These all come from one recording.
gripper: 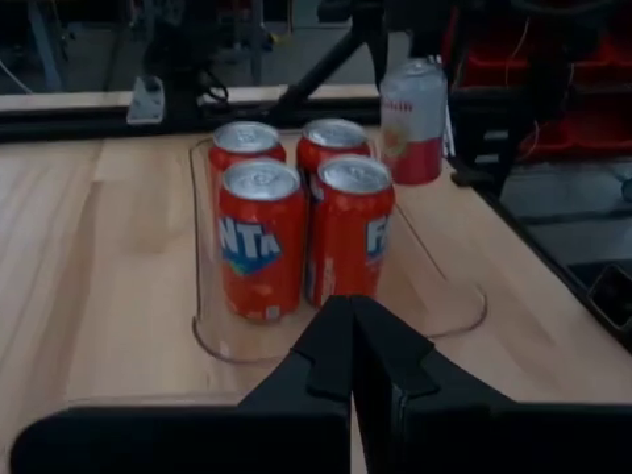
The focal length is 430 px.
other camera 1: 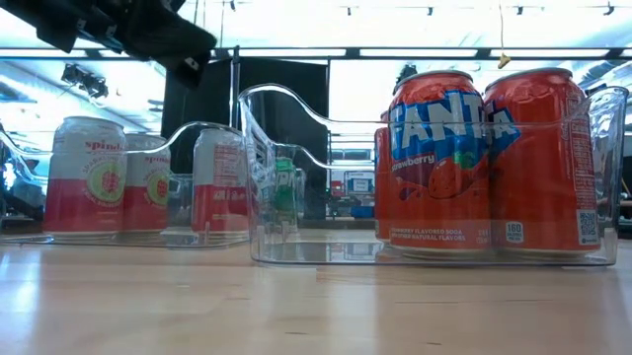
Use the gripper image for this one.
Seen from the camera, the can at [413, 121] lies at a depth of 43.3 cm.
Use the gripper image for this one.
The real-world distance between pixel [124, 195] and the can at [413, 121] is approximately 33.4 cm.
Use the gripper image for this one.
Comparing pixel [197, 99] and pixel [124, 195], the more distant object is pixel [197, 99].
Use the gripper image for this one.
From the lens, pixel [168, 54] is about 55.0 cm away.
